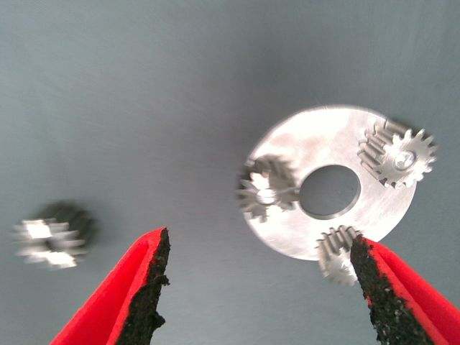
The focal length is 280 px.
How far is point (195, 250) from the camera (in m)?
0.254
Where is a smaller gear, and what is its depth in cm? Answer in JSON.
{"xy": [334, 246], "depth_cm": 22.7}
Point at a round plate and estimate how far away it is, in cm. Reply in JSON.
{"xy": [317, 138], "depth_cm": 20.5}
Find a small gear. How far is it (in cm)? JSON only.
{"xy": [397, 156], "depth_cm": 17.6}
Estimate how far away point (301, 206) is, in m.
0.231
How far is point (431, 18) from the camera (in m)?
0.176
